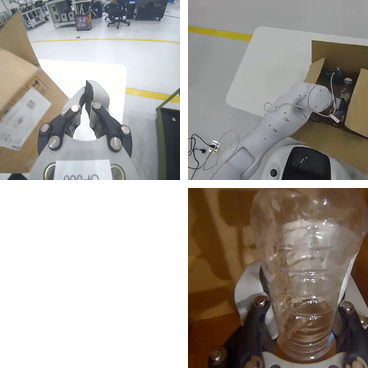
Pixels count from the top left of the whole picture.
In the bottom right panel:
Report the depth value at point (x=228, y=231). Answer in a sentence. Seen from the camera, point (x=228, y=231) lies at a depth of 20cm.
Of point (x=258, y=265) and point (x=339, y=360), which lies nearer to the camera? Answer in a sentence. Looking at point (x=258, y=265) and point (x=339, y=360), the camera sits closer to point (x=339, y=360).
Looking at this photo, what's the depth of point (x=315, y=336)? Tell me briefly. Point (x=315, y=336) has a depth from the camera of 10cm.
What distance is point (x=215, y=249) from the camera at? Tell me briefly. The image puts point (x=215, y=249) at a depth of 20cm.
